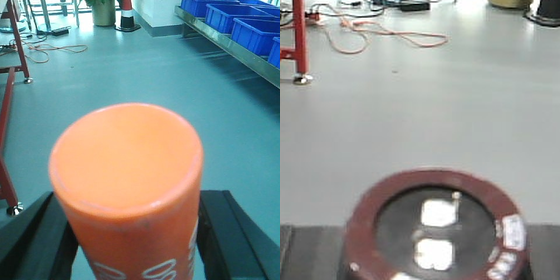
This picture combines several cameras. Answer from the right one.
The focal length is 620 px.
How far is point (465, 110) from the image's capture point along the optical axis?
245.4 centimetres

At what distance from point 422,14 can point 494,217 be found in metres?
3.357

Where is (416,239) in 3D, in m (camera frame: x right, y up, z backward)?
(-0.001, -0.015, -0.098)

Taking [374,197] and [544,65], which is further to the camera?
[544,65]

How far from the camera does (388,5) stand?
11.289ft

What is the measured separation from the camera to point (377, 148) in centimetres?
219.0

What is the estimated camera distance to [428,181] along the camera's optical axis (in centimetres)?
10.7

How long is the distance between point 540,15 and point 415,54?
79.8cm

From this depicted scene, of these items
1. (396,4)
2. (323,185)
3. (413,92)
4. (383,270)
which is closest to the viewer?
(383,270)

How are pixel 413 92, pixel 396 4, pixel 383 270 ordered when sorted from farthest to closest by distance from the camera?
pixel 396 4 → pixel 413 92 → pixel 383 270

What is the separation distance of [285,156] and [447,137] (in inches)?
22.52

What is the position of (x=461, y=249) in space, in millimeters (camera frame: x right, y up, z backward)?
(6, -17, -97)

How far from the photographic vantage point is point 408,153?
7.112 feet

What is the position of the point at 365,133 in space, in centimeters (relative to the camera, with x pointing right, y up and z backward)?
(-19.5, 2.3, -228.3)

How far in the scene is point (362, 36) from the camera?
3103 mm

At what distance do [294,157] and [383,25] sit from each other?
4.263ft

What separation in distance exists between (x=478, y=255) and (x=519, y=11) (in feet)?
11.411

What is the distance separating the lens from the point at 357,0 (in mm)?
3494

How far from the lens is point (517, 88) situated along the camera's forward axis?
2.627m

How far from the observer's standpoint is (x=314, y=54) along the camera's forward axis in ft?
9.499

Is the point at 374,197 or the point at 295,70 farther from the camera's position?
the point at 295,70

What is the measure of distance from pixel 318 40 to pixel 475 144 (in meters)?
1.189

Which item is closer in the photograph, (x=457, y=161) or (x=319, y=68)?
(x=457, y=161)
